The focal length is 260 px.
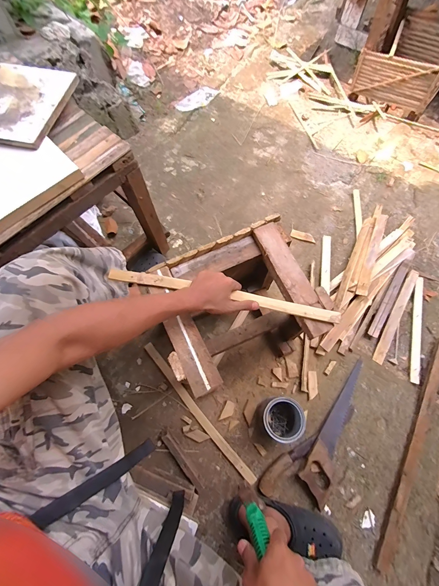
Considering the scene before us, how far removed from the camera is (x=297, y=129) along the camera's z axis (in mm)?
1259

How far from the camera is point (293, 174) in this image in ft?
3.810

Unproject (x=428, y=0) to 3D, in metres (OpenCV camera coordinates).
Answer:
(1.214, -1.693, 1.528)

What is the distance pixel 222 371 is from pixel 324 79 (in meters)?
1.578

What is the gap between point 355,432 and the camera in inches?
30.83

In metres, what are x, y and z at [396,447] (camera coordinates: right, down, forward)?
(0.519, 0.452, 0.769)

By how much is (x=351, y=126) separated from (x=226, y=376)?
4.310ft

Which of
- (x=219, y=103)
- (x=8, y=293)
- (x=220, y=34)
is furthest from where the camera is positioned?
(x=220, y=34)

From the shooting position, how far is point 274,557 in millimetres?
317

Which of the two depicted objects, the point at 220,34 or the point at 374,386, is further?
the point at 220,34

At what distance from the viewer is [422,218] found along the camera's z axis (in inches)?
41.17

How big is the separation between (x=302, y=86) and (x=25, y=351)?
169.9 cm

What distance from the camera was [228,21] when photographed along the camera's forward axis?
1.571m

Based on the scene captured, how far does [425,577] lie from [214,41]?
2.414 metres

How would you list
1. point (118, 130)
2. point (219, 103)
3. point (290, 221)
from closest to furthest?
1. point (290, 221)
2. point (118, 130)
3. point (219, 103)

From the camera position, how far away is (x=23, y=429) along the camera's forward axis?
0.375 m

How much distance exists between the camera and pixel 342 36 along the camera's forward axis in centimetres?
144.7

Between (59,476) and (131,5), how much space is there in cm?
227.1

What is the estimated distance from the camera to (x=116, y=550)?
375mm

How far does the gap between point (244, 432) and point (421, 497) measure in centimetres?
50.5

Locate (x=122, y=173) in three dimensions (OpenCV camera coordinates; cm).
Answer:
(-21.4, -26.4, 57.9)

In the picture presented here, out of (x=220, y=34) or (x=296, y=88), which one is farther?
(x=220, y=34)

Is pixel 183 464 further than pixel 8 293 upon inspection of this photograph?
Yes
